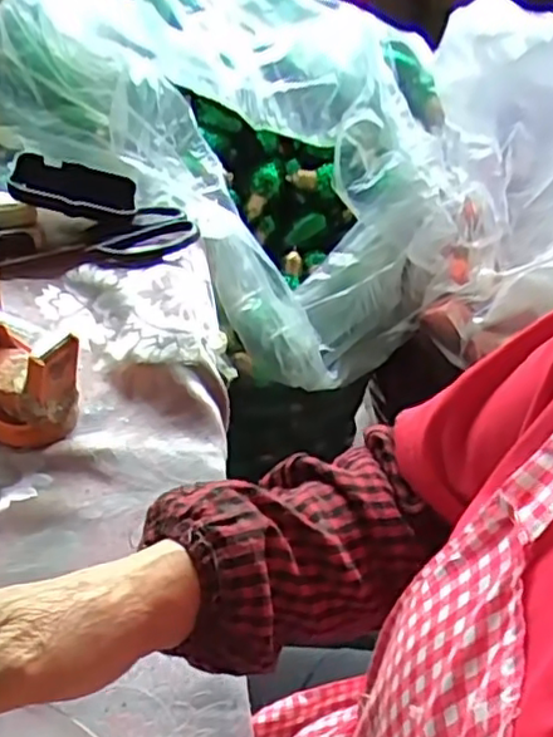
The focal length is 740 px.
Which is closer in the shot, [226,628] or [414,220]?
[226,628]

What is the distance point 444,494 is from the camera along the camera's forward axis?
35.7 cm

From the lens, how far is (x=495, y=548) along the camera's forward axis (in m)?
0.245

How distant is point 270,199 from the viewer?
97.6cm

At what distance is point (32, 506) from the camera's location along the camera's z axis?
47.4 cm

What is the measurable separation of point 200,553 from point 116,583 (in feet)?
0.131

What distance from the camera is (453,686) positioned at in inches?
8.79

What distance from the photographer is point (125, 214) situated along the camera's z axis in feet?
2.212

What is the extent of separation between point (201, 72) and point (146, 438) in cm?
52.7

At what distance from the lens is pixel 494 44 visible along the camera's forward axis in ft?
2.780

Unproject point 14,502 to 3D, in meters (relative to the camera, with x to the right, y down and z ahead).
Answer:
(-0.174, 0.089, 0.474)

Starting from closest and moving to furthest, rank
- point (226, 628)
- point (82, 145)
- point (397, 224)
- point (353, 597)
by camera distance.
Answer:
point (226, 628) → point (353, 597) → point (82, 145) → point (397, 224)

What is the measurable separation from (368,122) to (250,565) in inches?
29.56

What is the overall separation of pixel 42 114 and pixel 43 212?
0.140 metres

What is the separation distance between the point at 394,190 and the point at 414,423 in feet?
1.877

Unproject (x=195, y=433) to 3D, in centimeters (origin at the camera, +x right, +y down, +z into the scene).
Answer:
(-5.9, 4.8, 53.6)

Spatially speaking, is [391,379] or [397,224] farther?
[391,379]

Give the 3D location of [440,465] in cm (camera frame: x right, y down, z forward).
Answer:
(7.8, 4.7, 35.7)

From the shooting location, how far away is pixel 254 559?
30.4 centimetres

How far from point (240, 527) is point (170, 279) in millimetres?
347

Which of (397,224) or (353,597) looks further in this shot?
(397,224)

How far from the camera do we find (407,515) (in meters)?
0.369

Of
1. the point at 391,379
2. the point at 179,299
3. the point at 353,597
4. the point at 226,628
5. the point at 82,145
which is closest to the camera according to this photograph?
the point at 226,628
